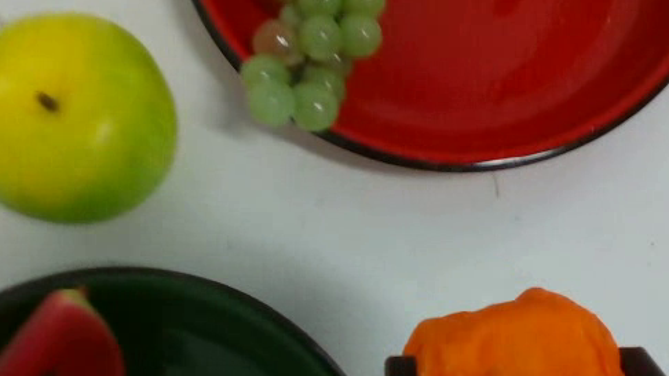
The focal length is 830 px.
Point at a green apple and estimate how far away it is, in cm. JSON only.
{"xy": [62, 118], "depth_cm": 29.2}
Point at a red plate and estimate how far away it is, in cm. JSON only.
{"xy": [520, 52], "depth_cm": 38.0}
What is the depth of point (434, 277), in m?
0.364
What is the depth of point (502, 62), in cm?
37.8
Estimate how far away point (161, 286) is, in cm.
32.2
